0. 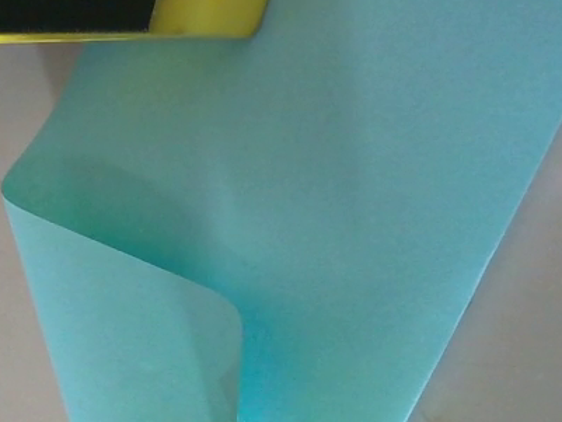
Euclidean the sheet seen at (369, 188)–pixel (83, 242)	65 millimeters
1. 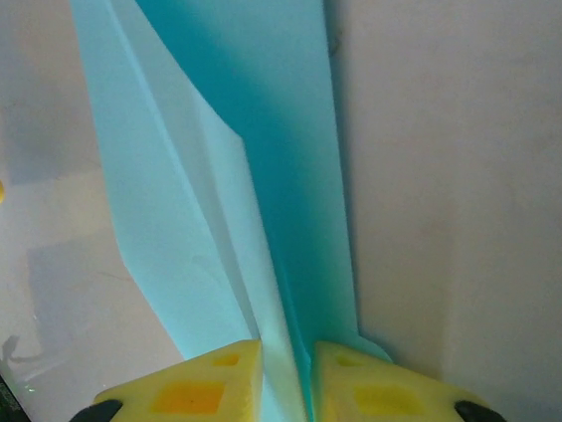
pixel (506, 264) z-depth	61 millimeters
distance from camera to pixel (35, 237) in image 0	128 millimeters
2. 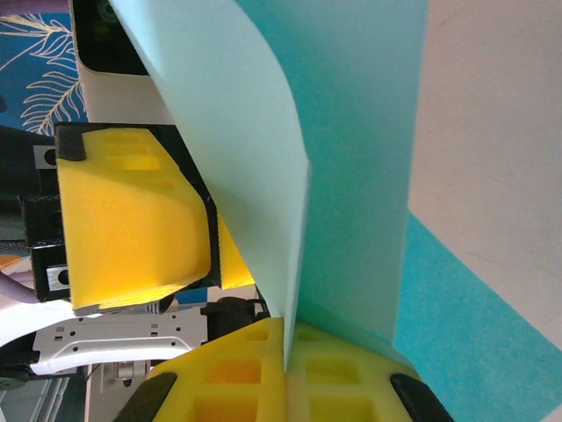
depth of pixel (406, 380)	61 millimeters
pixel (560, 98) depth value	158 millimeters
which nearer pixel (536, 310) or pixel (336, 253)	pixel (336, 253)
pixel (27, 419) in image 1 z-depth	365 millimeters
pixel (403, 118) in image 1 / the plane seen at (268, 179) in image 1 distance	32 millimeters
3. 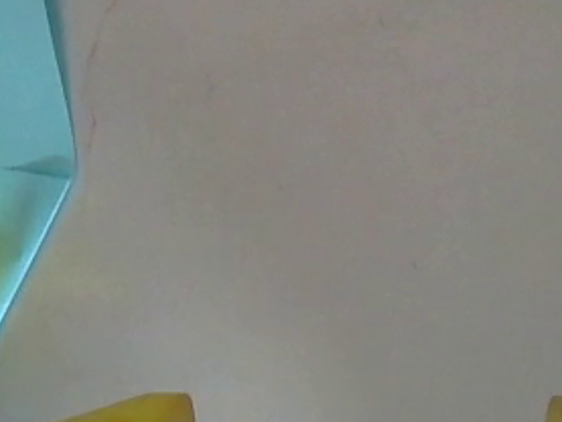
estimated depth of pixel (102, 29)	222 millimeters
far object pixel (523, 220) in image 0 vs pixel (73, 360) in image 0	pixel (73, 360) in image 0
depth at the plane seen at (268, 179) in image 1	86 millimeters
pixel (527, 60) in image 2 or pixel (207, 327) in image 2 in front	pixel (527, 60) in image 2
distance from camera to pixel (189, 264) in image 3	217 millimeters
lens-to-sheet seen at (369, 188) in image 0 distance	103 millimeters
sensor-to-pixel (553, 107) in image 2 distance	161 millimeters
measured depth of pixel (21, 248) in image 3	280 millimeters
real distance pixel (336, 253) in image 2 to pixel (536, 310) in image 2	142 millimeters
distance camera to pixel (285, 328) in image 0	105 millimeters
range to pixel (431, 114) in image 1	63 millimeters
